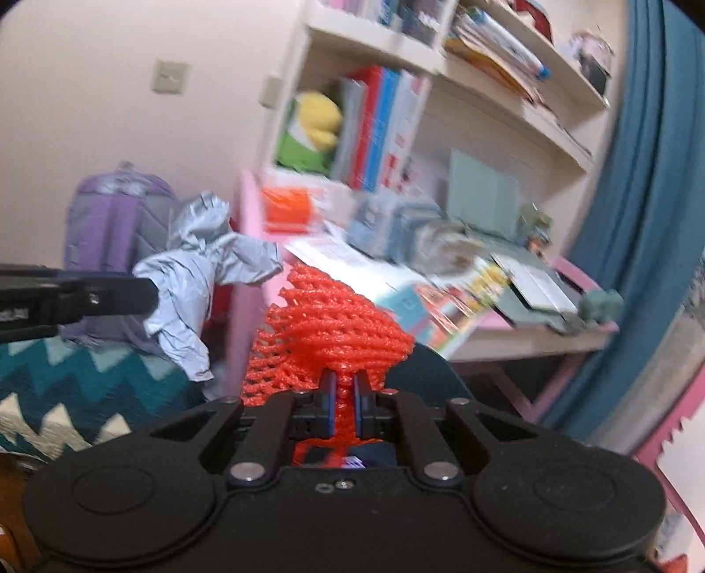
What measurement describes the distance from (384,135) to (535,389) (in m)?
1.137

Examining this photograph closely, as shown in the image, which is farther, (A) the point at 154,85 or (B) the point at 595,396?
(B) the point at 595,396

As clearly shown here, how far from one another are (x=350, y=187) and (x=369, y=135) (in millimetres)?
124

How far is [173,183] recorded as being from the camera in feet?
2.435

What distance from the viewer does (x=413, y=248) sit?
510mm

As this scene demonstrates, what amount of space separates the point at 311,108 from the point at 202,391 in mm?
675

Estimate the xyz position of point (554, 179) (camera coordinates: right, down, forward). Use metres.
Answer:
(0.830, -0.486, 1.056)

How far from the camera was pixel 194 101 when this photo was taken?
2.142 feet

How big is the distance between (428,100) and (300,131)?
429mm

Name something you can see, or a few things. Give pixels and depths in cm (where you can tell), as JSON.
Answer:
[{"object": "teal zigzag blanket", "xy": [66, 388]}, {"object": "bunched red-orange foam net", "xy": [331, 326]}, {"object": "pink desk", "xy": [529, 335], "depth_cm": 60.3}]

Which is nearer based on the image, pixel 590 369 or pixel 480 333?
pixel 480 333

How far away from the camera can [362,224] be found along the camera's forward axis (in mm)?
518

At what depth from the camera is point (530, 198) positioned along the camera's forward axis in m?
1.105

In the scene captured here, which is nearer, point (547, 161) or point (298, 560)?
point (298, 560)

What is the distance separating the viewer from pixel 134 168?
0.637 meters

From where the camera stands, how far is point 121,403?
1.771 ft

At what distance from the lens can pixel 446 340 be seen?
42.4 cm

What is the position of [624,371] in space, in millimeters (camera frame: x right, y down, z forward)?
(942, 241, 800)
